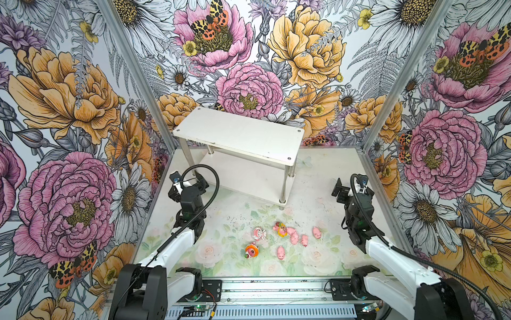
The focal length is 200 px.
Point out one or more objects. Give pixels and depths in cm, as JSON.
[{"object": "pink bear orange donut toy", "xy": [251, 250], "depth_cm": 80.8}, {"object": "pink bear yellow flower toy", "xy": [281, 228], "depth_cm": 87.6}, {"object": "white hooded pink doll toy", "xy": [258, 234], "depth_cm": 85.5}, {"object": "pink pig toy", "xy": [292, 231], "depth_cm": 88.4}, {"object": "white two-tier shelf", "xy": [259, 158], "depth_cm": 72.7}, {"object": "pink pig toy front", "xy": [281, 251], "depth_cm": 82.6}]
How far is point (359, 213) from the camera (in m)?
0.634
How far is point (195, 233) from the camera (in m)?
0.618
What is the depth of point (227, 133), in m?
0.802
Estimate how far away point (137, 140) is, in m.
0.912
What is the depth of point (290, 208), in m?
0.975
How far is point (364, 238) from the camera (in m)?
0.603
